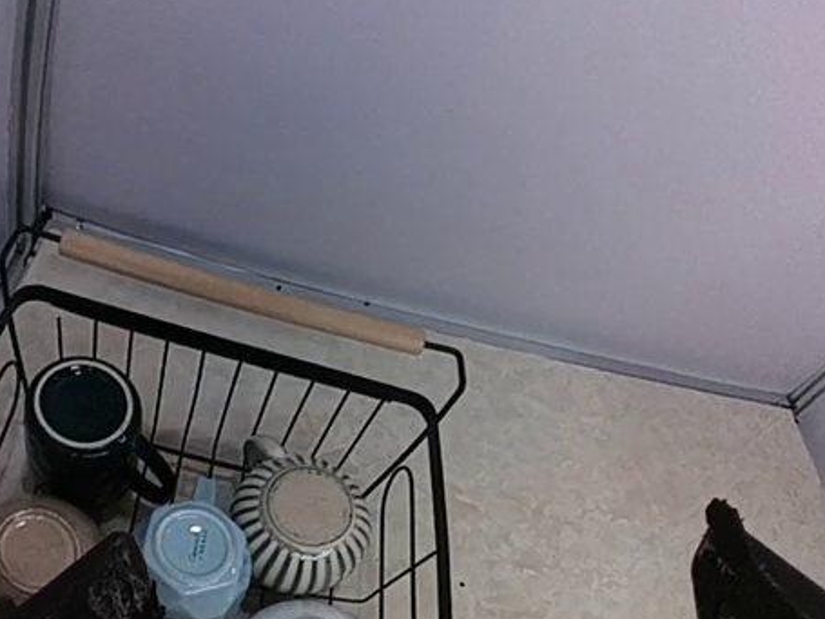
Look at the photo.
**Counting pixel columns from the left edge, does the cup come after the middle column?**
no

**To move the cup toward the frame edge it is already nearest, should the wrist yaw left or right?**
right

